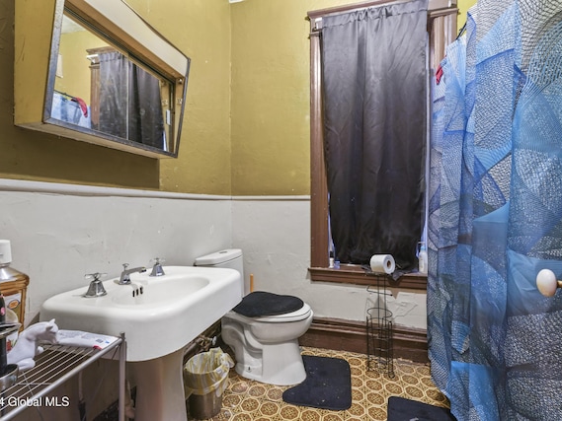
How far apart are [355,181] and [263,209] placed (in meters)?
0.68

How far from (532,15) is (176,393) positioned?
1663mm

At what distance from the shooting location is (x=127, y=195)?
1.27 meters

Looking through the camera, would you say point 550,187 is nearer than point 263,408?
Yes

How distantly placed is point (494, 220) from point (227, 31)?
2.09 metres

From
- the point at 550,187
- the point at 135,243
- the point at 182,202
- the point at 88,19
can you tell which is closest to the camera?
the point at 550,187

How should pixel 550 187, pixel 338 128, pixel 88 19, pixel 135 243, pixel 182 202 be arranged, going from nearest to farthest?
1. pixel 550 187
2. pixel 88 19
3. pixel 135 243
4. pixel 182 202
5. pixel 338 128

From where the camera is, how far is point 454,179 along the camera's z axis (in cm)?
138

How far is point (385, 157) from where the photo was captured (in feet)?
6.24

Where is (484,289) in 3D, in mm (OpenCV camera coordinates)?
(732, 284, 1057)

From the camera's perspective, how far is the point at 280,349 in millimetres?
1676

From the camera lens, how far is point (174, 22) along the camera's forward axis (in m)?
1.57

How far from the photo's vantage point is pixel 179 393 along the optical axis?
1117 mm

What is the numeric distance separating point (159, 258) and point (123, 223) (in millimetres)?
216

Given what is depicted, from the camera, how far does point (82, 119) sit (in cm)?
101

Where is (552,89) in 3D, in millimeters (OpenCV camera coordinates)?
(687, -307, 741)

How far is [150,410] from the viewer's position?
41.2 inches

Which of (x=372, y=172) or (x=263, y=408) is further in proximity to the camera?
(x=372, y=172)

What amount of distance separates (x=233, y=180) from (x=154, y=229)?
0.88m

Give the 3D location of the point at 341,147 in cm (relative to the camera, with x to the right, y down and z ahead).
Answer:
(40, -42, 197)

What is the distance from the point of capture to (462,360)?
1.28 meters

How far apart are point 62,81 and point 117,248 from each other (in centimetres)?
63

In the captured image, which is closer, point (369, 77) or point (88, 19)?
point (88, 19)
